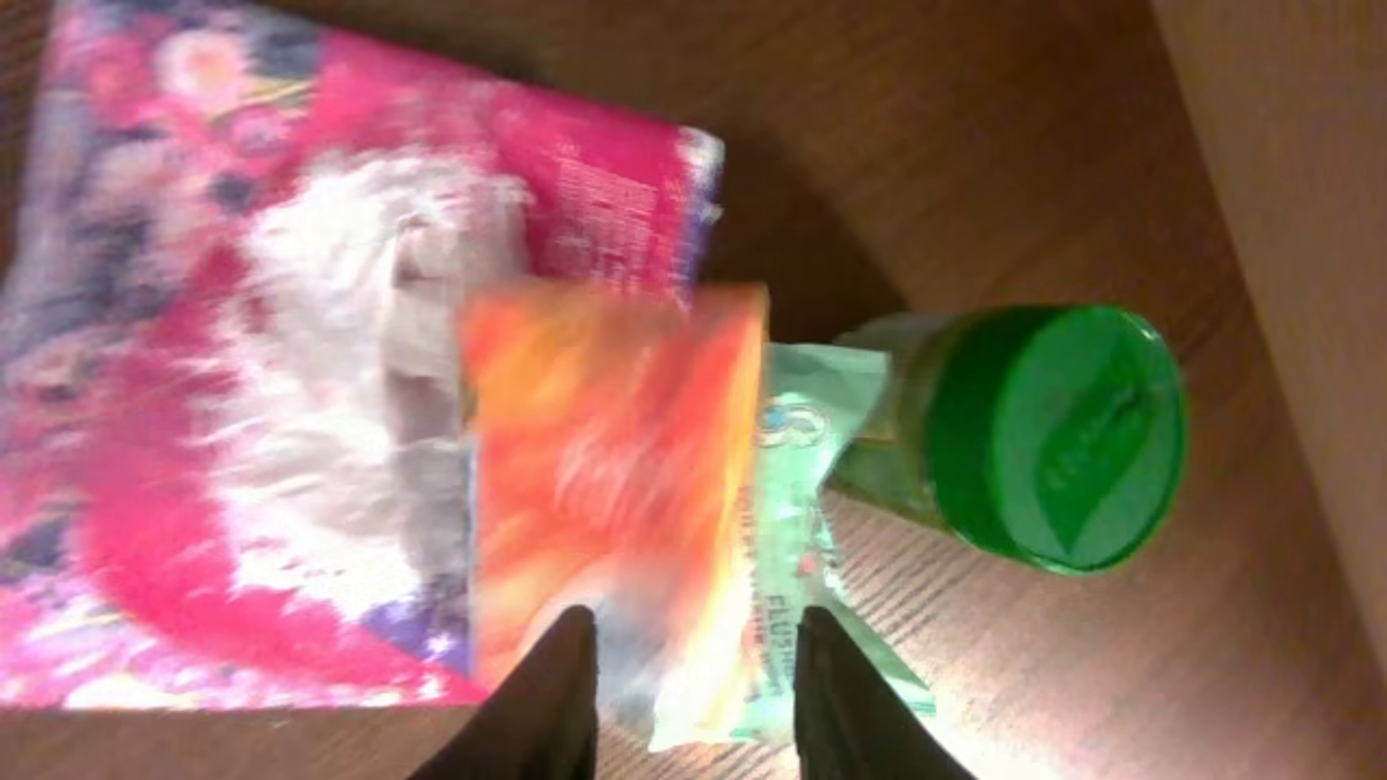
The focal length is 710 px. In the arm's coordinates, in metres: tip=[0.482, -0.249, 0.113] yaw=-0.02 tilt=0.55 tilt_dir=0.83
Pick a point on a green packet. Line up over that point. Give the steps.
Green packet: pixel (826, 378)
Going straight down, the gripper lands at: (538, 497)
Error right in the image ≈ 0.065 m
Error up in the image ≈ 0.035 m
Image right, in the arm's axes = (cos(yaw), sin(yaw)) = (cos(-0.02), sin(-0.02)) = (1.000, -0.020)
Image up, in the arm's axes = (-sin(yaw), cos(yaw)) = (0.020, 1.000)
Move = error right * image right + error up * image up = 0.065 * (1.000, -0.020) + 0.035 * (0.020, 1.000) = (0.066, 0.034) m
Goal = tip + move = (0.482, -0.249) + (0.066, 0.034) = (0.548, -0.215) m
Distance to move = sqrt(0.066^2 + 0.034^2) = 0.074 m
Lined up already (within 0.02 m)? 0.074 >= 0.02, so no
